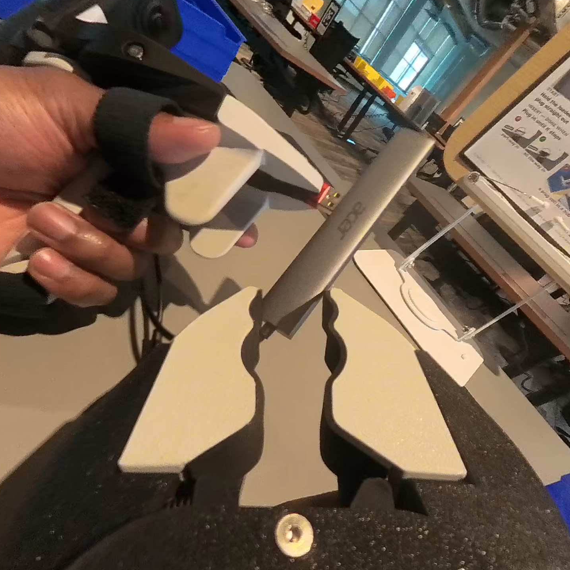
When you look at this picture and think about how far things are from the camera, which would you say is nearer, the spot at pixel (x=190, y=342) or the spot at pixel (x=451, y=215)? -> The spot at pixel (x=190, y=342).
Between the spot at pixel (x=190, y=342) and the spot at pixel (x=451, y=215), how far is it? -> 186.6 cm.
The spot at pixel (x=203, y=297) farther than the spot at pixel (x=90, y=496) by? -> 19.7 cm.
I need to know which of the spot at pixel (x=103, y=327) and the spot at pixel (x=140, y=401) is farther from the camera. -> The spot at pixel (x=103, y=327).
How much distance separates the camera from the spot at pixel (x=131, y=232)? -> 15.3 cm.
